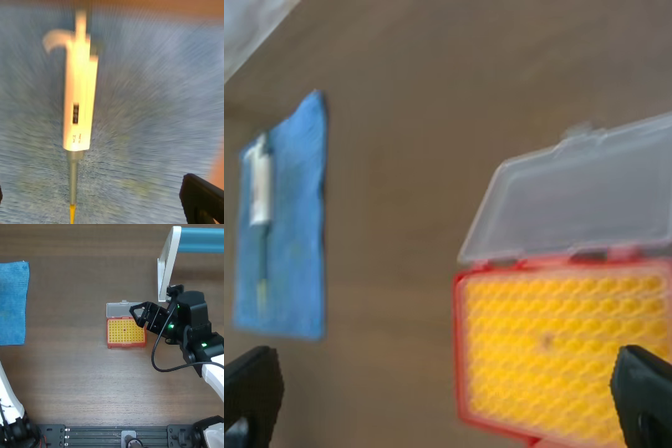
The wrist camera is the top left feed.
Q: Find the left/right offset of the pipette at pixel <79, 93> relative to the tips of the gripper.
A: 1.5 centimetres to the left
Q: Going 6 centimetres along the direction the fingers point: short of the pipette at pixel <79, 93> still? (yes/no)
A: yes
